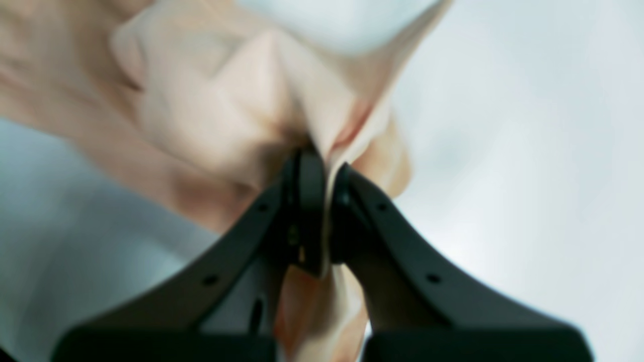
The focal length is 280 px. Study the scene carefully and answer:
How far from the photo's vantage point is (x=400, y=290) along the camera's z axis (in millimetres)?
62

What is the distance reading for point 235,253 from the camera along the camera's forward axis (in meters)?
0.066

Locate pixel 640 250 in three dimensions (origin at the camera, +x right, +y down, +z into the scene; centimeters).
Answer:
(27.8, 6.1, 23.5)

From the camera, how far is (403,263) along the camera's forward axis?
6.2cm

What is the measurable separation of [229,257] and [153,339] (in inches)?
1.09

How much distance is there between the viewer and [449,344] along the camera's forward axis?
0.037 m

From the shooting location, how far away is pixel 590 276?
233 millimetres

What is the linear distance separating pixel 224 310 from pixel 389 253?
0.038 m

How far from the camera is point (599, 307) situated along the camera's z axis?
236 millimetres

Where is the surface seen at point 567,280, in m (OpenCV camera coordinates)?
(0.208, 0.085, 0.232)

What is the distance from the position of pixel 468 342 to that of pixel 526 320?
0.80 inches

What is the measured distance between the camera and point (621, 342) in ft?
0.786

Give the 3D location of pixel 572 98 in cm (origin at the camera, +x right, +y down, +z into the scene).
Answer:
(20.1, -6.7, 21.9)

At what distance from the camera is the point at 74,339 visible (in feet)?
0.124

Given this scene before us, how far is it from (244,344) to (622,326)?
0.359 m

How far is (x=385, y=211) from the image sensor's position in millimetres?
82
